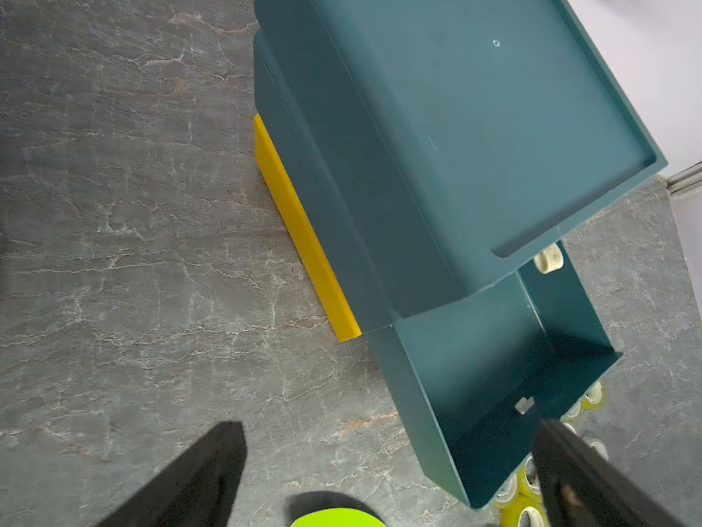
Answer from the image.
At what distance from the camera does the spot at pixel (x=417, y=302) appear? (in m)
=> Around 0.151 m.
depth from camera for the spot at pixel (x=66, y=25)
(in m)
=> Around 0.334 m.
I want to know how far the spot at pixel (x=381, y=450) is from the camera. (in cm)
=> Around 29.9 cm.
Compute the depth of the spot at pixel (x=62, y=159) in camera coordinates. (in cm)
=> Around 29.9 cm.
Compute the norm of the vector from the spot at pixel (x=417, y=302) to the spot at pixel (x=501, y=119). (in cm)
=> Around 9.4 cm.
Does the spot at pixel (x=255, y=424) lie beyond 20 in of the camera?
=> No.
